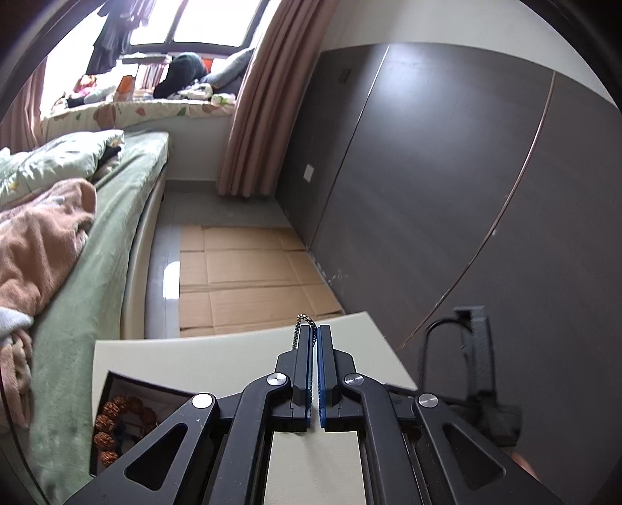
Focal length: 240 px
Input: What's the as-the-crow-flies distance from the dark panelled wall located at <467, 194> to the surface at <224, 142> in cm? Return JSON.
Output: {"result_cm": 143.4}
Input: Give me the difference in range between the surface at <381, 289> and the dark panelled wall located at <467, 194>, the first being farther. I need it in cm. Return JSON.
Output: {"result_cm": 32.0}
Input: When you look at this photo, can you tell me which of the two, the surface at <362, 332> or the surface at <224, 142>, is positioned farther away from the camera that took it? Return JSON.
Output: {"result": "surface at <224, 142>"}
